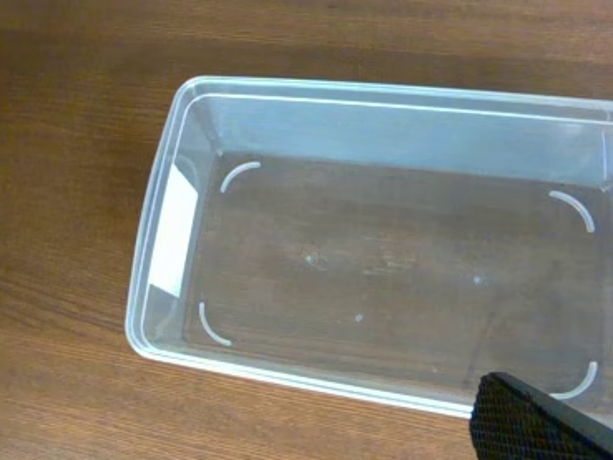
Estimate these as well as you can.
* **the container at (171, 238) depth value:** 363 millimetres
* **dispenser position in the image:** not in this picture
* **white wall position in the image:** no white wall visible
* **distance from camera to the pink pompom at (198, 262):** not in view
